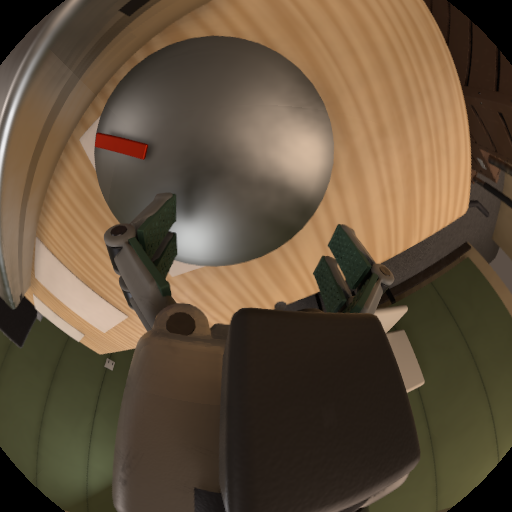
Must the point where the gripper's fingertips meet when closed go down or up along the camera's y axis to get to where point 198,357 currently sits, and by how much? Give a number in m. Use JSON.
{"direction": "down", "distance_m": 0.037}

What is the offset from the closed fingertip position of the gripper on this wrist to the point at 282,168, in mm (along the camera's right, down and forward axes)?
(19, -48, -13)

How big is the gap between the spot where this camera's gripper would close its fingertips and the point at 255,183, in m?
0.04

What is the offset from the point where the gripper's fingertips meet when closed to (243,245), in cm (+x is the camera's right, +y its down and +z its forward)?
(-1.0, 0.4, 3.0)

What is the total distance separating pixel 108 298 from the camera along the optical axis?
0.29 m

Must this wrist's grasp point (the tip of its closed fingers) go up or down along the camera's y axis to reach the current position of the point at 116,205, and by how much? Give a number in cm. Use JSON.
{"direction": "up", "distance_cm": 3.2}

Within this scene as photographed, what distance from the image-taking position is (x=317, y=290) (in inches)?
11.00

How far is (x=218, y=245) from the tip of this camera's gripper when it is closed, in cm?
4.3

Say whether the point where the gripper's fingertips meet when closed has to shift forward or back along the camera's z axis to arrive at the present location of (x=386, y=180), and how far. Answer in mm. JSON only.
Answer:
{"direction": "forward", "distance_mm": 33}

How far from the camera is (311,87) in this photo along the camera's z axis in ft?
0.29

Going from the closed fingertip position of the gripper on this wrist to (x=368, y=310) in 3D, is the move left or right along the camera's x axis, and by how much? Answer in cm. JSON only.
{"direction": "right", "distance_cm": 4.9}

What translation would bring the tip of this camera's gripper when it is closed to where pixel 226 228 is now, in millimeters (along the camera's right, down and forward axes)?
(-22, -9, 16)

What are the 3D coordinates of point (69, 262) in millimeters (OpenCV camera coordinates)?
(-337, 12, 231)

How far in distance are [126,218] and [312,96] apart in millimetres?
177

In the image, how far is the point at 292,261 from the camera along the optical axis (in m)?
0.24

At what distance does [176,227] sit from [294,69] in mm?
150

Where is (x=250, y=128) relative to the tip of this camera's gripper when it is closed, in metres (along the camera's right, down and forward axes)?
(-0.002, -0.068, -0.032)

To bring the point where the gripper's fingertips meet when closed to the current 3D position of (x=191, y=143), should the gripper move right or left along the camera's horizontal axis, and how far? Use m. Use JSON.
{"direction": "left", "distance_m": 0.041}

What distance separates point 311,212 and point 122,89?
0.18 meters

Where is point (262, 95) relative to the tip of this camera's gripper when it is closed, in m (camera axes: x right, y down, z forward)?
(0.005, -0.087, -0.045)
